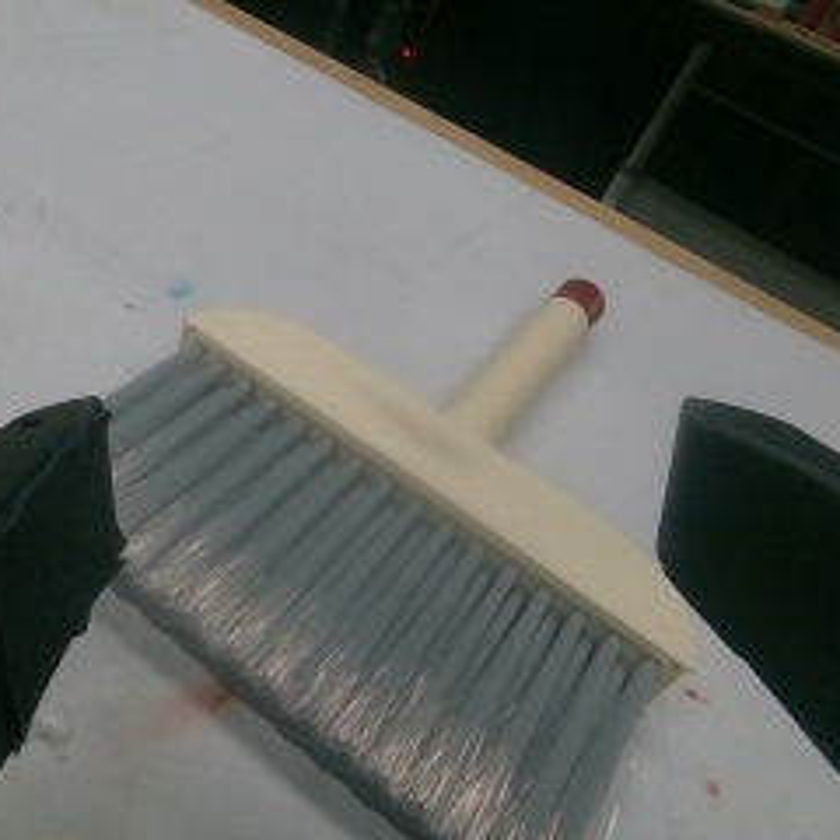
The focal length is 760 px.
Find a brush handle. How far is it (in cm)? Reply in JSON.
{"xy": [537, 351], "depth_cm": 28.6}
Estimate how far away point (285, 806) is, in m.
0.149
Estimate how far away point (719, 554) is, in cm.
8.7
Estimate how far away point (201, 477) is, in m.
0.191
